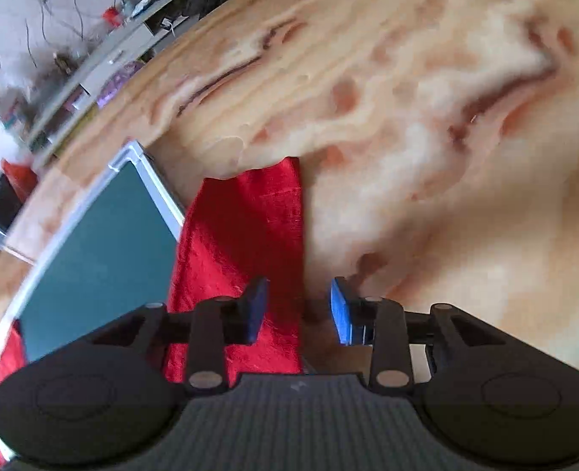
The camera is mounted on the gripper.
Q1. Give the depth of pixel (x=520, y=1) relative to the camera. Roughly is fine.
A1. Approximately 0.21 meters

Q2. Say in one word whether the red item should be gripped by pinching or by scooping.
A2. Pinching

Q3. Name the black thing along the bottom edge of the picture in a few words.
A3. A robot-style gripper

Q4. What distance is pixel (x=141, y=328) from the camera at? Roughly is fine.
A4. Approximately 0.07 meters

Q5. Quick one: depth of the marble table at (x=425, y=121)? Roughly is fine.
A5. Approximately 0.20 meters

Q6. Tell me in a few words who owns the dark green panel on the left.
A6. Can't tell from the photo

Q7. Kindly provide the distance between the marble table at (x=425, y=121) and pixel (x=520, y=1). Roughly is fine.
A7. Approximately 0.25 meters

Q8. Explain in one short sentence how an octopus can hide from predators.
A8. An octopus can change its skin colour and texture to blend in with its surroundings.

